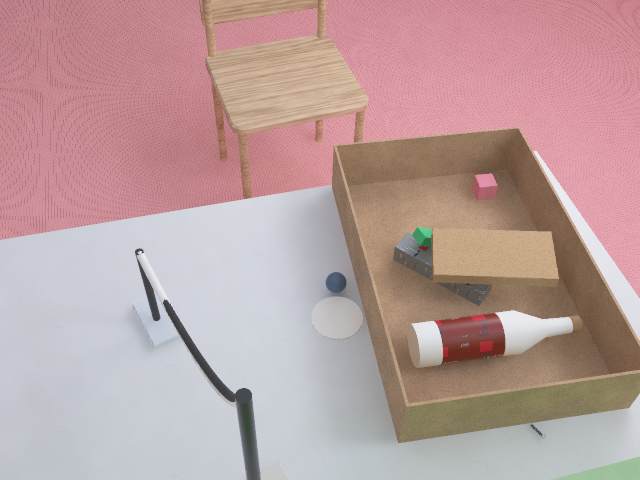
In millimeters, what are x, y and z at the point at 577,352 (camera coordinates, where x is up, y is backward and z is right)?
(-200, -1245, 458)

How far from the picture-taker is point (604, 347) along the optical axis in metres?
1.226

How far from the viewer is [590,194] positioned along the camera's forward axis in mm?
2567

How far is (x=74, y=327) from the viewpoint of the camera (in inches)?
49.74

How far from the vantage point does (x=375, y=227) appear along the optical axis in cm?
143.8

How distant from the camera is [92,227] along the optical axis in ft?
4.681

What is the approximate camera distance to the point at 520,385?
1.198 m

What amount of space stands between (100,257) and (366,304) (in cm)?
53.3

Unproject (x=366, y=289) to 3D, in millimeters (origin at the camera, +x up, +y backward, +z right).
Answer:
(-88, -1250, 83)

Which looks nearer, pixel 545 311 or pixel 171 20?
pixel 545 311

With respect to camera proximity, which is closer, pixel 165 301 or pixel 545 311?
pixel 165 301

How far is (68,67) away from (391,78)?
4.589 feet

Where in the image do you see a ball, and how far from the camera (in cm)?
(336, 282), 129.9 cm

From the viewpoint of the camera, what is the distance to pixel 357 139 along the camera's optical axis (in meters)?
2.259

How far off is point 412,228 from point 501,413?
1.492 ft

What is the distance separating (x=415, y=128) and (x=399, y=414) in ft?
6.140

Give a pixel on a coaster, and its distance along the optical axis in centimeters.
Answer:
(337, 318), 128.3 centimeters

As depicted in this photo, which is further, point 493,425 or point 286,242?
point 286,242

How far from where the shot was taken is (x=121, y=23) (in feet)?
10.736
